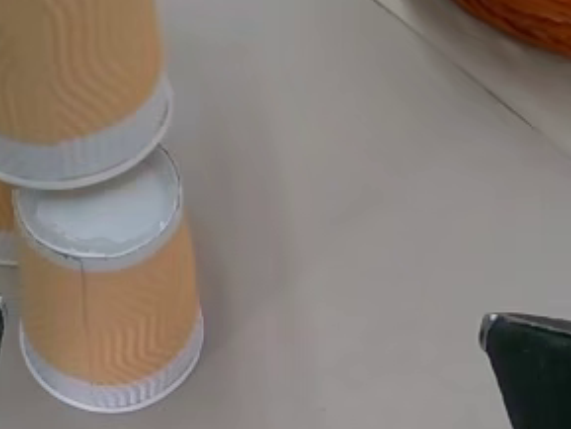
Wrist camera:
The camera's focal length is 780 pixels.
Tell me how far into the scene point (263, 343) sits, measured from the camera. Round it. roughly 30 cm
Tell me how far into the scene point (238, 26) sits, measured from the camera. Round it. roughly 42 cm
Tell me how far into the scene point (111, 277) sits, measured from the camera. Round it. roughly 23 cm
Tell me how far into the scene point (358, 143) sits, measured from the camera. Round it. roughly 38 cm
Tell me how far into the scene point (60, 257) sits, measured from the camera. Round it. roughly 22 cm
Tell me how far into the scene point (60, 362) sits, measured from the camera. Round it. roughly 26 cm
